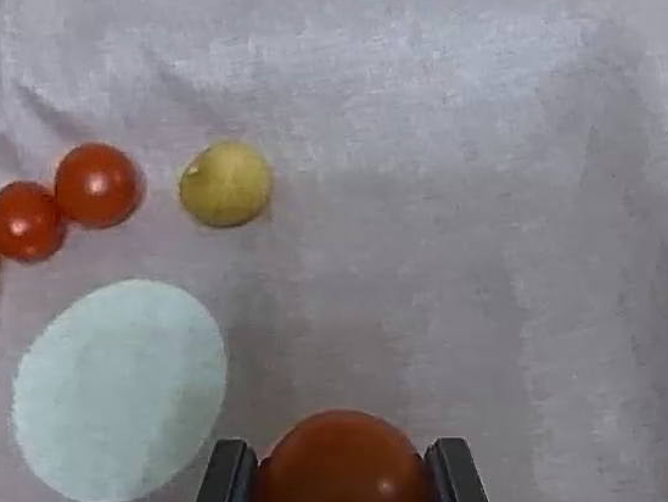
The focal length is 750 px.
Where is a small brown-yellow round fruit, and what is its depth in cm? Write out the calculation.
Pixel: (225, 183)
Endpoints: (195, 217), (260, 152)
Size in pixels = sqrt((260 - 195)^2 + (217 - 152)^2) = 92 px
Physical size: about 2.7 cm
Distance = focal length * physical size / size in pixels = 750 * 2.7 / 92 = 22.0 cm
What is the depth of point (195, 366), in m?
0.207
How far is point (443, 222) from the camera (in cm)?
21.2
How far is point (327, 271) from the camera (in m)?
0.214
